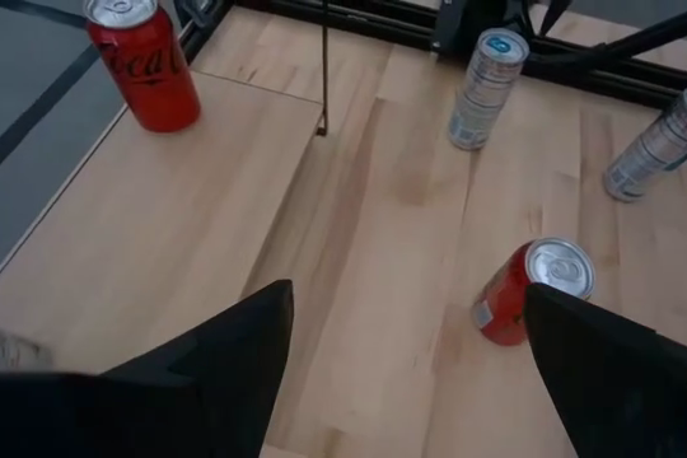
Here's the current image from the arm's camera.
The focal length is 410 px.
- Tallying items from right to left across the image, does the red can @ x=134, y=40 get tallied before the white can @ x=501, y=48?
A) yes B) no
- B
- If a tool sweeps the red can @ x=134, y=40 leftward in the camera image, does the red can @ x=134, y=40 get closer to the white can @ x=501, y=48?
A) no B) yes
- A
